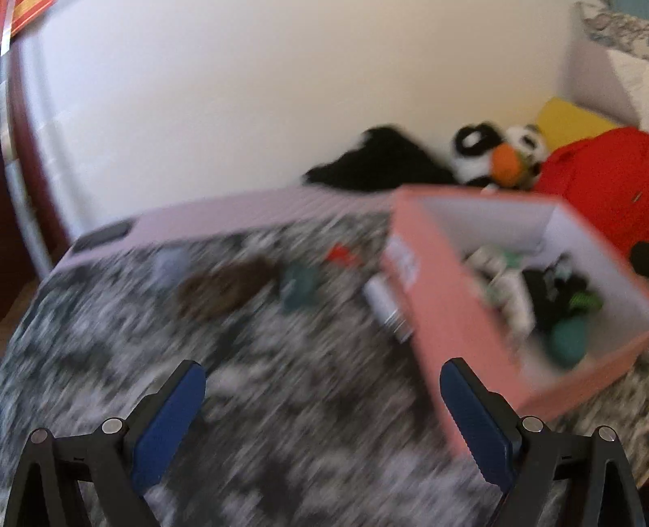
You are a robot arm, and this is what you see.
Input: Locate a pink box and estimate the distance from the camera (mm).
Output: x=446, y=324, 241 mm
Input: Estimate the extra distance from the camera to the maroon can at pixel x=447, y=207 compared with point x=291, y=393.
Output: I don't see any maroon can in this image.
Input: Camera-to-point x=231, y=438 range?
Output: 234 mm from the camera.
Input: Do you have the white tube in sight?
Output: yes
